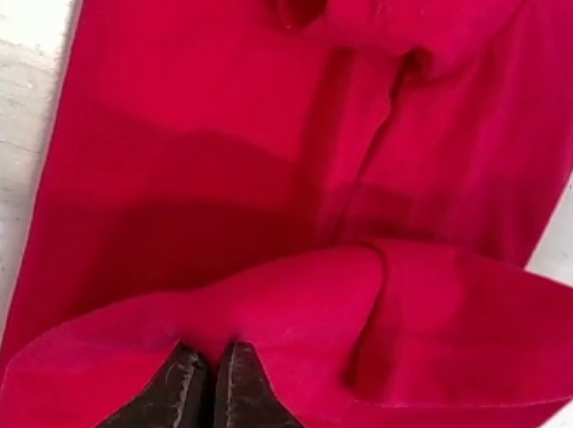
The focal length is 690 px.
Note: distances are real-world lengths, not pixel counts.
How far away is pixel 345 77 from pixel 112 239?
0.086m

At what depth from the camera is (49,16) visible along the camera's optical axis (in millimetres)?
171

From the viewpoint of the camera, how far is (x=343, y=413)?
221mm

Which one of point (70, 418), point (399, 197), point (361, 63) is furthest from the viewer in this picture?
point (399, 197)

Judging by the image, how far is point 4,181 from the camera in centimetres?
17.8

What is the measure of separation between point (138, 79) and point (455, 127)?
0.115 metres

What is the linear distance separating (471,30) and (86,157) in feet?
0.389

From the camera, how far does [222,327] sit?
0.533 feet

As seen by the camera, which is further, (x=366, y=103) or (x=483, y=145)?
(x=483, y=145)

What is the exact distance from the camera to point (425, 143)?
242 millimetres

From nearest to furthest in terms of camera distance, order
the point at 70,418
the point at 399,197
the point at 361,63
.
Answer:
the point at 70,418 < the point at 361,63 < the point at 399,197

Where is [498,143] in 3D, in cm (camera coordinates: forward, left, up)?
(25.8, -7.7, 2.5)

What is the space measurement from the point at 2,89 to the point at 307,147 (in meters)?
0.092

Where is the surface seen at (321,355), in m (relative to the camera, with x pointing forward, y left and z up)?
(0.201, -0.010, -0.042)

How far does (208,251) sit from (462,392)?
9.5 centimetres

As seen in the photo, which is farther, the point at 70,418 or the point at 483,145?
the point at 483,145

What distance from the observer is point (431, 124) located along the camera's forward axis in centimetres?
23.9

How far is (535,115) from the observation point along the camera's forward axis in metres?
0.263

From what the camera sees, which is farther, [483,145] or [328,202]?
[483,145]

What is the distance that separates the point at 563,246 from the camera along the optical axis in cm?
32.9

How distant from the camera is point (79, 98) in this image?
0.585 feet

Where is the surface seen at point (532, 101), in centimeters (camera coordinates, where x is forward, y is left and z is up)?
(25.9, -8.9, 4.0)

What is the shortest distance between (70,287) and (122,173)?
3.7cm
